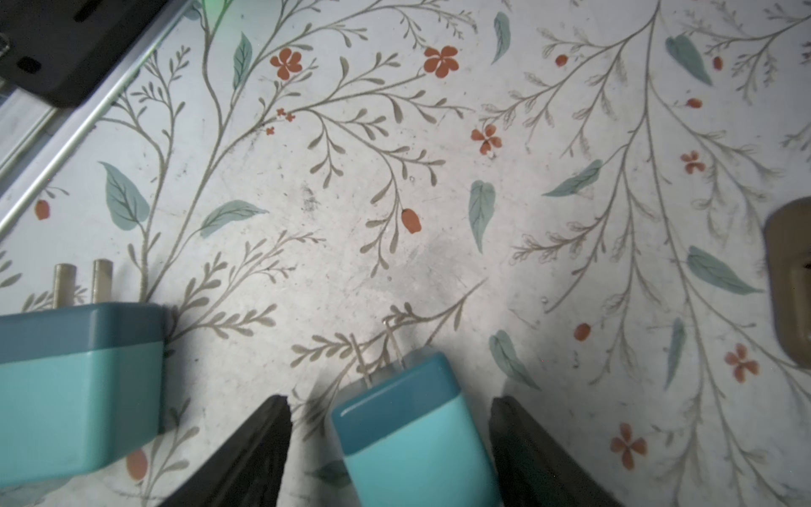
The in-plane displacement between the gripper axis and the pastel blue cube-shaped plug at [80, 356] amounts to 4 in to the left and 1 in up.
